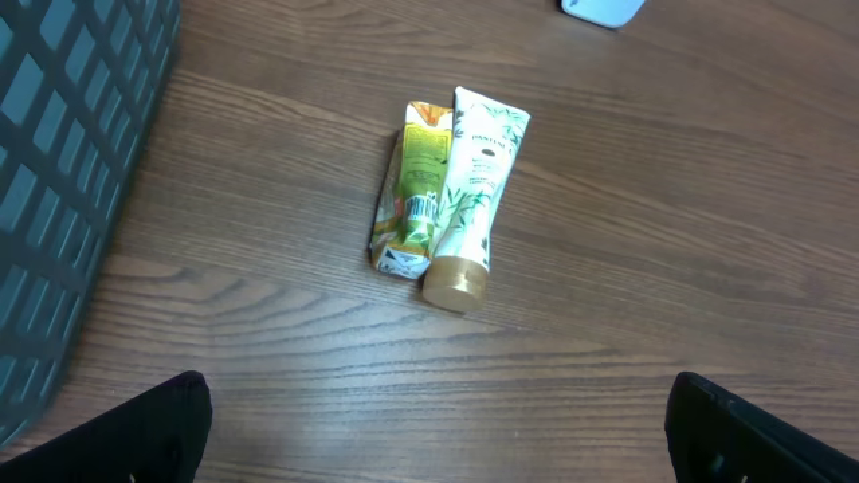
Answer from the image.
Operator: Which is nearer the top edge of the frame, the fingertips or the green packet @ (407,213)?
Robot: the green packet @ (407,213)
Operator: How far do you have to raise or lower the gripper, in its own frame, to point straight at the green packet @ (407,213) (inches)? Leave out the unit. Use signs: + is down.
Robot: 1.8
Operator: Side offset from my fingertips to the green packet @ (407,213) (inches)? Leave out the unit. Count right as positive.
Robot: -0.7
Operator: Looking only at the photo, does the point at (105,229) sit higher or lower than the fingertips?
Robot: higher
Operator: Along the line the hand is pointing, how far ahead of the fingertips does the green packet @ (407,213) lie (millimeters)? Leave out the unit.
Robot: 217
